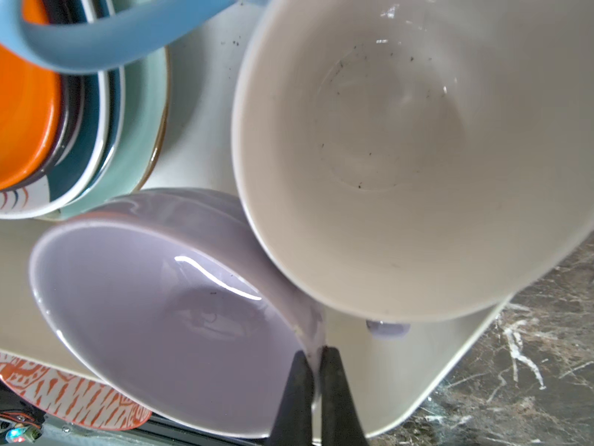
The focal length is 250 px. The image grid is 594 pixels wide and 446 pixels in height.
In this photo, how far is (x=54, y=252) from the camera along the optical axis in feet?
0.302

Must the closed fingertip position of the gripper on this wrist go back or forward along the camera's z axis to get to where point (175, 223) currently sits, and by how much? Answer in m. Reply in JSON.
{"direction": "back", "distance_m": 0.019}

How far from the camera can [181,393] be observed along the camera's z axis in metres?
0.130

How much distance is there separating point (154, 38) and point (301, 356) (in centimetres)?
11.0

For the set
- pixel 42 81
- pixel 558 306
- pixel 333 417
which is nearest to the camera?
pixel 333 417

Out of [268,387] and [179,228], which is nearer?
[179,228]

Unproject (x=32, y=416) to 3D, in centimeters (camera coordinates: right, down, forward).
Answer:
(-32.1, 22.1, 33.5)

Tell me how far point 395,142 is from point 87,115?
150 mm

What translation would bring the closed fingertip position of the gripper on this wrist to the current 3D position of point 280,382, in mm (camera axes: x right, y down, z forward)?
(-15, 23, 30)

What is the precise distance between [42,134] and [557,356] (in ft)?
1.158

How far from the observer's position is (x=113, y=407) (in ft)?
0.737

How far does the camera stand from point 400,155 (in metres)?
0.134

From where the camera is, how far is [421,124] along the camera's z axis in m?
0.126

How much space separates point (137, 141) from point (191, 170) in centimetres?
3.4

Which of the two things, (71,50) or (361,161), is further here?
(361,161)

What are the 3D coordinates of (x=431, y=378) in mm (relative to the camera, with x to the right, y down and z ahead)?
(58, 63, 103)

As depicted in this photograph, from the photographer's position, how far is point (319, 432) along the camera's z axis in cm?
11.8

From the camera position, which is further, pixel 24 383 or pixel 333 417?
pixel 24 383

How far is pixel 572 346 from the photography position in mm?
175

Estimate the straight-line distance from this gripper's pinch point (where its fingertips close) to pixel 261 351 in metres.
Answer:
0.052

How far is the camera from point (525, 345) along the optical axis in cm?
18.2

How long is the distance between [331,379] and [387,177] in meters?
0.103

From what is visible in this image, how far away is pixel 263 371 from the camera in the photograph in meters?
0.131

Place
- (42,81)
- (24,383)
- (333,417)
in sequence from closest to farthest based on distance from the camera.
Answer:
(333,417) → (42,81) → (24,383)

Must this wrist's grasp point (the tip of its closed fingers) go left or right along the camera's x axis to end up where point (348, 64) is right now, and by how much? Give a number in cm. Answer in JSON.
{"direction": "right", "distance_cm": 1.9}

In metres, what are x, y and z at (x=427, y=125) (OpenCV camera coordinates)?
(0.069, -0.048, 0.126)

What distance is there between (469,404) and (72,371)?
302mm
